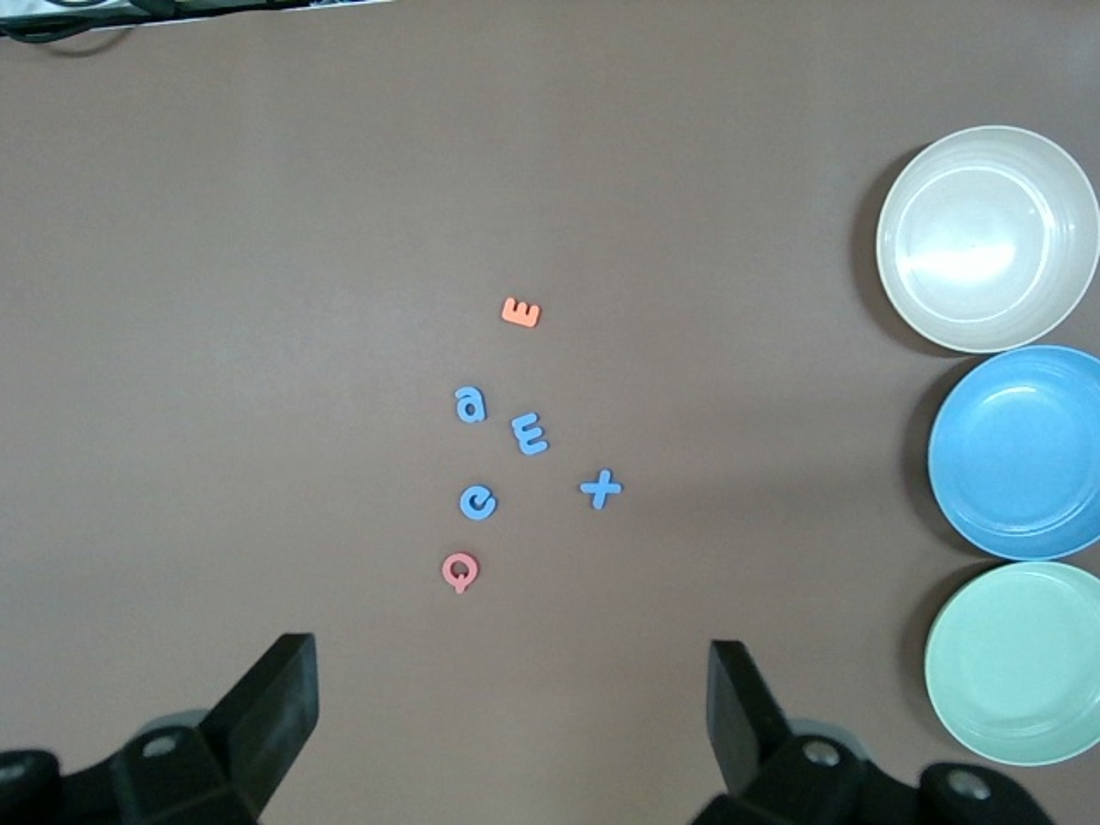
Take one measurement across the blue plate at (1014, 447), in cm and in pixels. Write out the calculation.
True span ≈ 19.3 cm
Opposite edges: (1014, 351), (1014, 559)
Apparent span = 559 - 351 = 208 px
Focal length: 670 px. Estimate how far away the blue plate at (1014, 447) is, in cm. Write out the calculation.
Distance from the camera = focal length · true span / apparent span = 670 · 19.3 / 208 = 62.2 cm
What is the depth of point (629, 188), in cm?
61.0
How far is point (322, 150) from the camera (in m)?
0.610
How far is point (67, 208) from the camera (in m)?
0.617
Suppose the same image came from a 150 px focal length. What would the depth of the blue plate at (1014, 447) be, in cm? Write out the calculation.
Distance from the camera = focal length · true span / apparent span = 150 · 19.3 / 208 = 13.9 cm
